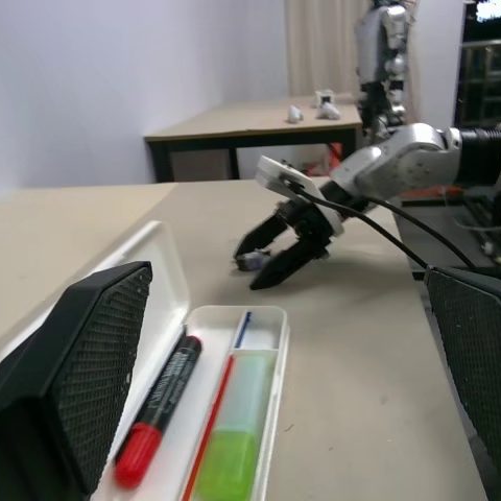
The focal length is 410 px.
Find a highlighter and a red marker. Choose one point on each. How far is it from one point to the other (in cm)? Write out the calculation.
Highlighter: at (231, 437), depth ≈ 25.0 cm
Red marker: at (158, 413), depth ≈ 26.1 cm
Offset across the image ≈ 4.8 cm
Depth offset = 26.1 - 25.0 = 1.1 cm
Straight-line distance = √(offset across the image² + depth offset²) = √(4.8² + 1.1²) = 4.9 cm
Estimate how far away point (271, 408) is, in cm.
27.2
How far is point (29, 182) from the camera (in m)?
0.867
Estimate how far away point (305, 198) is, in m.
0.399
